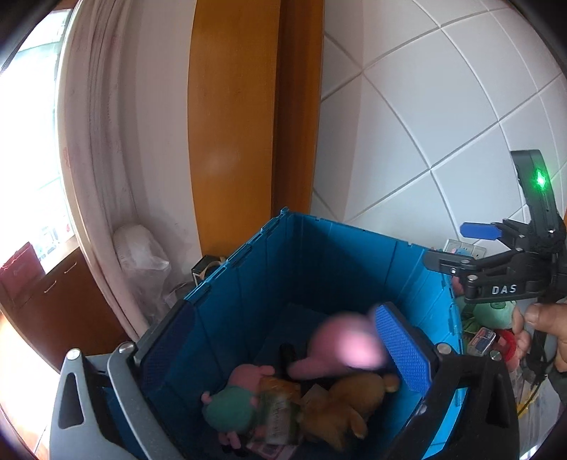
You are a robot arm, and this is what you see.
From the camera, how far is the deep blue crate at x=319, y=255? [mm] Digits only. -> 557
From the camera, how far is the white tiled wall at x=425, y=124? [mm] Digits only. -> 555
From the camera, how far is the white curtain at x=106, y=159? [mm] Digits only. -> 781
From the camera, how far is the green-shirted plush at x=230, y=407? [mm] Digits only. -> 300
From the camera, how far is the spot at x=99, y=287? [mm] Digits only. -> 876
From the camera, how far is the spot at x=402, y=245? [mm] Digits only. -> 454
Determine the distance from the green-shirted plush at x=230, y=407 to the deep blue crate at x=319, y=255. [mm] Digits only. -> 414
